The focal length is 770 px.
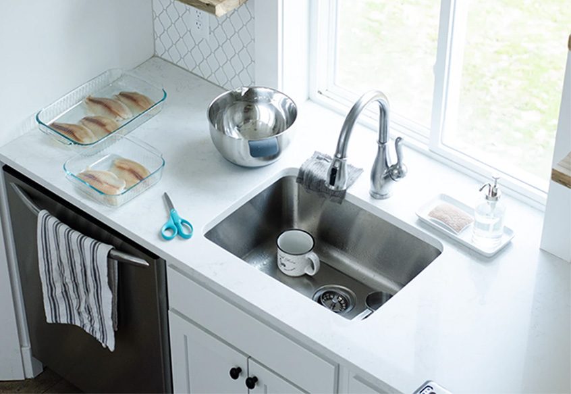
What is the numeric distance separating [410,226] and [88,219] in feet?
2.97

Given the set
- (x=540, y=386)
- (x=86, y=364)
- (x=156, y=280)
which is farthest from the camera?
(x=86, y=364)

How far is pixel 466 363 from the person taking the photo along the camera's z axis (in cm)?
175

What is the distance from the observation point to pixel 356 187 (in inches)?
87.3

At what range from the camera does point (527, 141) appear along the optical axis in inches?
111

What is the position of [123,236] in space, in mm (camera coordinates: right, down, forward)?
(-448, 109, 2148)

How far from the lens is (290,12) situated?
2332 mm

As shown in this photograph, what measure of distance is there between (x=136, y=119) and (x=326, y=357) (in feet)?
3.36

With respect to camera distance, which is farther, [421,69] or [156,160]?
[421,69]

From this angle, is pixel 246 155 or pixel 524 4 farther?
pixel 524 4

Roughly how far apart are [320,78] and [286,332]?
99 cm

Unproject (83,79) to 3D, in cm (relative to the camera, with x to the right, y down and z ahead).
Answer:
(-65, -38, 247)

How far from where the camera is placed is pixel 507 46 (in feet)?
9.11

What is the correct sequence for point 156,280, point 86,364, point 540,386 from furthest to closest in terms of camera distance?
1. point 86,364
2. point 156,280
3. point 540,386

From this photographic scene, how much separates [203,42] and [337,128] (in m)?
0.54

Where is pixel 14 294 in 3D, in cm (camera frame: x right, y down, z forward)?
(-92, 33, 262)

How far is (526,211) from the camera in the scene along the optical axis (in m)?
2.14

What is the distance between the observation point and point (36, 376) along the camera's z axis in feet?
9.40

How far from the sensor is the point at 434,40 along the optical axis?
276 cm

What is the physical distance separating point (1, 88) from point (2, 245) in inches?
21.3

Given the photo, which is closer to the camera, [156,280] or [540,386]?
[540,386]

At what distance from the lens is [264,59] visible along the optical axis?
2406 mm

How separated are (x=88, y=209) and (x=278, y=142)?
561mm
